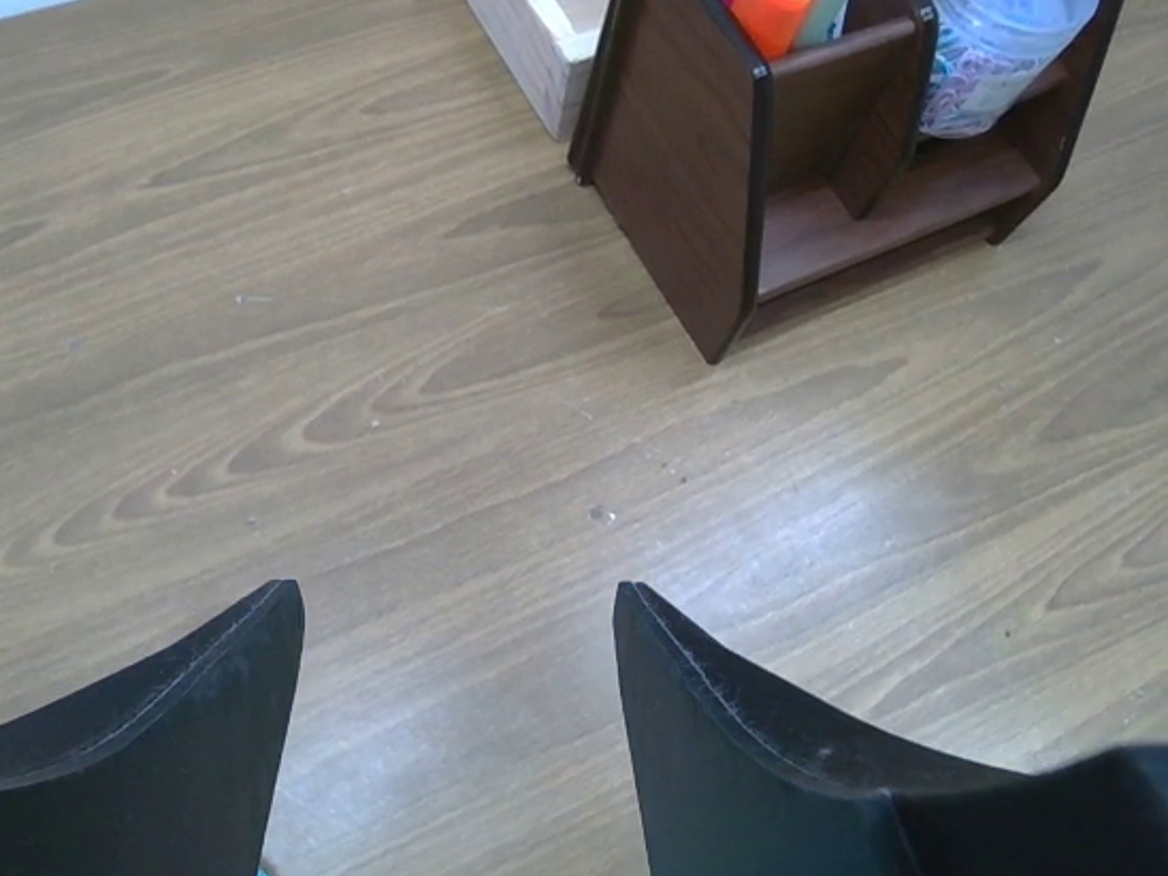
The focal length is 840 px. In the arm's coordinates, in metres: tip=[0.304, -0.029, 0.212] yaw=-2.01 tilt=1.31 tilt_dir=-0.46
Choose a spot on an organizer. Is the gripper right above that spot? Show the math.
Organizer: at (753, 177)
Spot straight below the gripper: (456, 752)
Offset right in the image ~ 0.111 m
Offset up in the image ~ 0.196 m
Image right, in the arm's axes = (cos(yaw), sin(yaw)) = (cos(-2.01), sin(-2.01)) = (-0.425, -0.905)
Image up, in the arm's axes = (-sin(yaw), cos(yaw)) = (0.905, -0.425)
Move = offset right * image right + offset up * image up = 0.111 * (-0.425, -0.905) + 0.196 * (0.905, -0.425) = (0.130, -0.184) m
Target = tip + move = (0.304, -0.029) + (0.130, -0.184) = (0.434, -0.213) m
Length of the move = sqrt(0.130**2 + (-0.184)**2) = 0.225 m
Lined up (within 0.02 m)? 0.225 >= 0.02, so no
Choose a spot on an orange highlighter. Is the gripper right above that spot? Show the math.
Orange highlighter: at (772, 11)
Spot straight below the gripper: (456, 752)
Offset right in the image ~ 0.108 m
Offset up in the image ~ 0.226 m
Image right, in the arm's axes = (cos(yaw), sin(yaw)) = (cos(-2.01), sin(-2.01)) = (-0.425, -0.905)
Image up, in the arm's axes = (-sin(yaw), cos(yaw)) = (0.905, -0.425)
Move = offset right * image right + offset up * image up = 0.108 * (-0.425, -0.905) + 0.226 * (0.905, -0.425) = (0.159, -0.194) m
Target = tip + move = (0.304, -0.029) + (0.159, -0.194) = (0.463, -0.223) m
Length of the move = sqrt(0.159**2 + (-0.194)**2) = 0.251 m
Lined up (within 0.02 m)? 0.251 >= 0.02, so no
